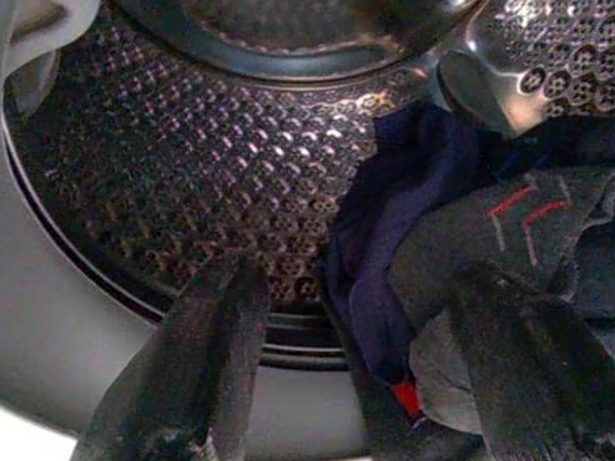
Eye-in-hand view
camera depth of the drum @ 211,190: 0.46 meters.
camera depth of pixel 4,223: 0.15 meters.
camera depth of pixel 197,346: 0.07 meters.
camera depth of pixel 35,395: 0.15 meters.
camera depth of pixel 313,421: 0.24 meters.
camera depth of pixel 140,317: 0.21 meters.
